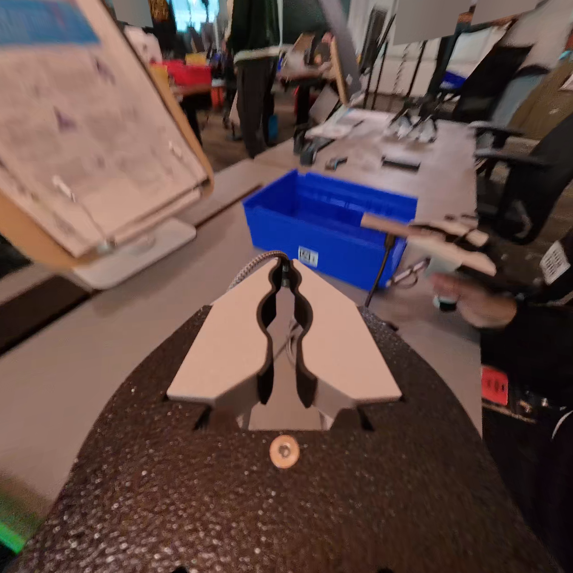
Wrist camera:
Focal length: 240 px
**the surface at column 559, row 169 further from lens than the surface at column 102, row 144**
yes

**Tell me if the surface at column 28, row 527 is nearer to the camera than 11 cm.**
no

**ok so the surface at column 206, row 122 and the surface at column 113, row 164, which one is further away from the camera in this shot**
the surface at column 206, row 122

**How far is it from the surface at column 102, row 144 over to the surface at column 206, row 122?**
461.1 cm

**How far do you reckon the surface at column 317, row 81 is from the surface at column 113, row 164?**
386.5 cm

